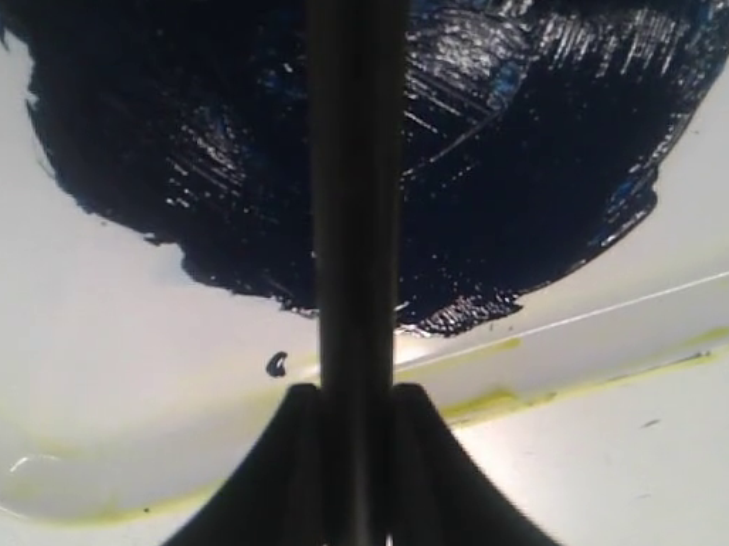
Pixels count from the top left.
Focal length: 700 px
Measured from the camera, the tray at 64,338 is 15.8 centimeters away.
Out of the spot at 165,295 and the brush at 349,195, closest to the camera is the brush at 349,195.
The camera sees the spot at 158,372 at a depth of 16.8 centimeters.
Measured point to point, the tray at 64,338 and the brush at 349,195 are 9.7 centimeters apart.
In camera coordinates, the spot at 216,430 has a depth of 18.4 centimeters.
